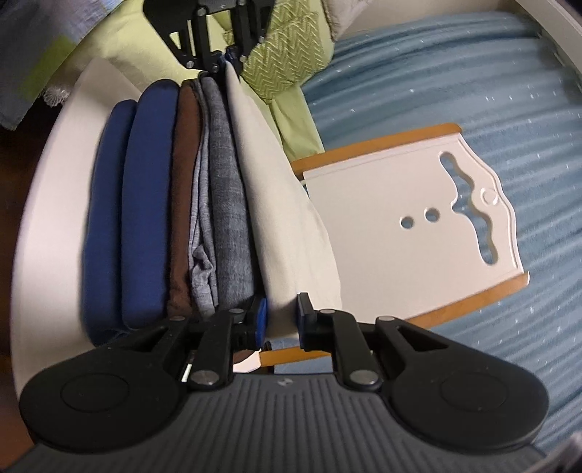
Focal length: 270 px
(1) Depth of the point at (x=128, y=62) from the viewer (centimeters)?
Solution: 39.3 cm
(2) Taking 30 cm as the threshold, is the point at (x=417, y=297) beyond it from the camera?
Solution: Yes
(3) What is the distance between the camera and the point at (x=452, y=348) (centimeters)?
Solution: 6.1 cm
